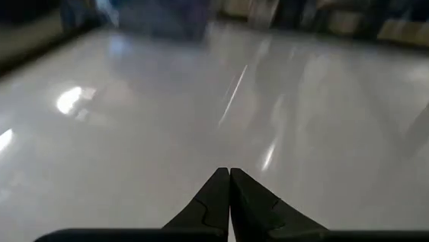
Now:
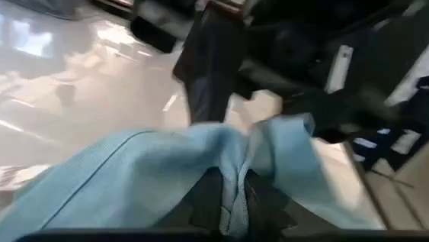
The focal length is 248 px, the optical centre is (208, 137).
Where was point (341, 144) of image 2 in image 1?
out of view
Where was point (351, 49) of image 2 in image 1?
moved
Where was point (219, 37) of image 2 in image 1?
out of view
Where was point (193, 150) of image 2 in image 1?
out of view
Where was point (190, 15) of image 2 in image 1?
moved
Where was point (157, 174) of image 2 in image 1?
out of view
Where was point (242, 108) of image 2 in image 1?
[409, 101]
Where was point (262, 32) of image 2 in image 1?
out of view
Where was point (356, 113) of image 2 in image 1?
out of view
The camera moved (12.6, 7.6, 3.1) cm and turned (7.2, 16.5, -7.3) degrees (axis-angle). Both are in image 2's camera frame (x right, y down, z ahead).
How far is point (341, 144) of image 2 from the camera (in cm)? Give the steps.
In image 1: out of view, so can't triangulate
Estimated depth ≈ 40.4 cm
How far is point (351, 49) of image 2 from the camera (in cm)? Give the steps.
In image 1: it moved, so can't triangulate
Estimated depth ≈ 14.2 cm
